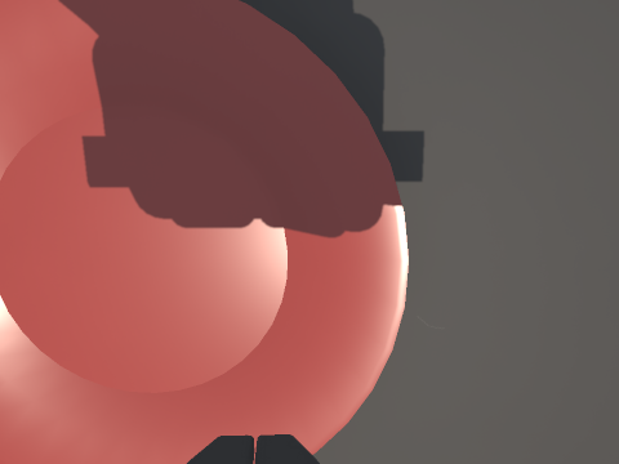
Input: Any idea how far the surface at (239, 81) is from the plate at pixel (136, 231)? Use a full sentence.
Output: A straight line from the surface at (239, 81) to the plate at pixel (136, 231) would be 66 millimetres long.
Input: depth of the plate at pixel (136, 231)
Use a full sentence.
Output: The plate at pixel (136, 231) has a depth from the camera of 214 millimetres.
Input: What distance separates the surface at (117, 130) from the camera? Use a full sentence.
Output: The surface at (117, 130) is at a depth of 204 millimetres.
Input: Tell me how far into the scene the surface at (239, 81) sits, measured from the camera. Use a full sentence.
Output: The surface at (239, 81) is at a depth of 191 millimetres.
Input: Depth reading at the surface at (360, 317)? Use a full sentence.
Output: The distance from the camera to the surface at (360, 317) is 210 millimetres.
